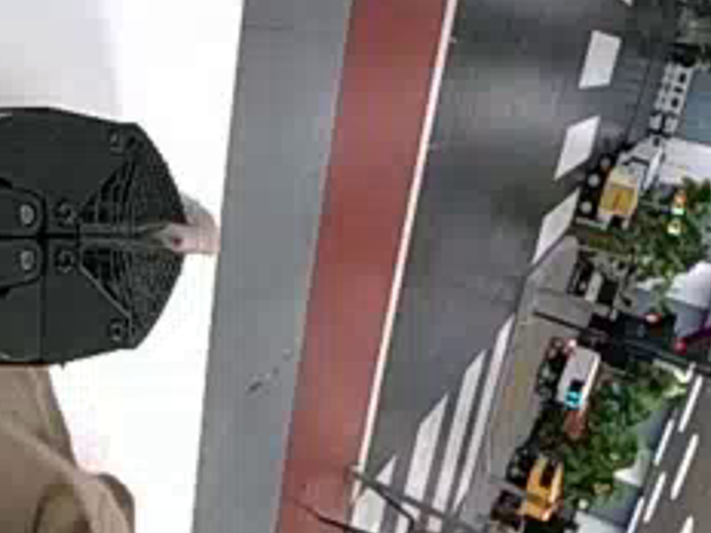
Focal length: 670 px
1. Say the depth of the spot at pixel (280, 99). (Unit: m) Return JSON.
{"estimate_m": 2.017}
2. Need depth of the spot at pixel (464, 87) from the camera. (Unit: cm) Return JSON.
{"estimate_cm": 342.9}
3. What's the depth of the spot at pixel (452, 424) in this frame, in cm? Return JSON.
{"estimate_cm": 570.5}
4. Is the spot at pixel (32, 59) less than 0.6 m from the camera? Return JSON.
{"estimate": true}
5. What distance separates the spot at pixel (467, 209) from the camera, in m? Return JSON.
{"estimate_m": 4.149}
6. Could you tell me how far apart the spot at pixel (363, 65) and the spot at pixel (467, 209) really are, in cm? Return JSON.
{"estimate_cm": 190.6}
